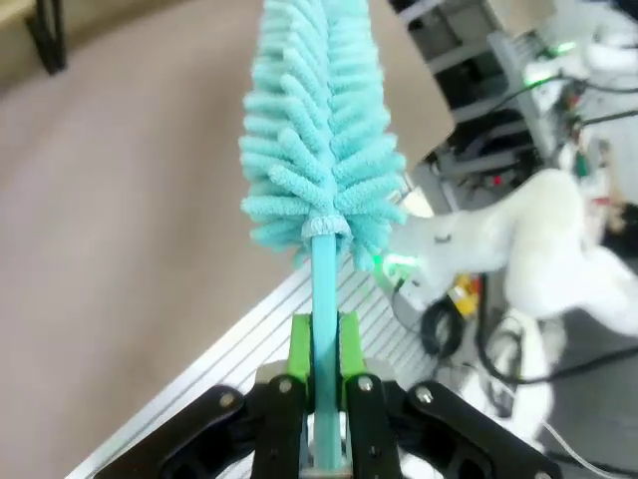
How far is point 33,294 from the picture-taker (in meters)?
0.319

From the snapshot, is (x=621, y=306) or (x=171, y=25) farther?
(x=621, y=306)

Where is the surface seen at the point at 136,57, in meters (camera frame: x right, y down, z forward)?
(-0.236, -0.242, 0.383)

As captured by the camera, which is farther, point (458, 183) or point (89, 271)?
point (458, 183)

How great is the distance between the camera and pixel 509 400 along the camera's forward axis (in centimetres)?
85.4

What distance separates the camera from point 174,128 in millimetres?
415

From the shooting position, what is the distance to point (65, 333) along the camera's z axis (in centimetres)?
33.9

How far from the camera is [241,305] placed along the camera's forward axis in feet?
1.510

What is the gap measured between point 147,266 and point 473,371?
0.780 meters

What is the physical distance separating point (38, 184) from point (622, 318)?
89.6 centimetres

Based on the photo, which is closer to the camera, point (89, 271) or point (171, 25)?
point (89, 271)

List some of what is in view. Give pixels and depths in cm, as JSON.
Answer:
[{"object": "duster", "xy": [319, 131], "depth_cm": 13.8}]

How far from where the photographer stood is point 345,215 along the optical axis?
141 mm

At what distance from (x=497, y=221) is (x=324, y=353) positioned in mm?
535

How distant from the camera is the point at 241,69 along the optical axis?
0.463m

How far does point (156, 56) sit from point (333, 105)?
15.12 inches

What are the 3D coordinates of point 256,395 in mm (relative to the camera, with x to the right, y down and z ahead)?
(-20, 47, 106)

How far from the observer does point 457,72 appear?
1.831 m
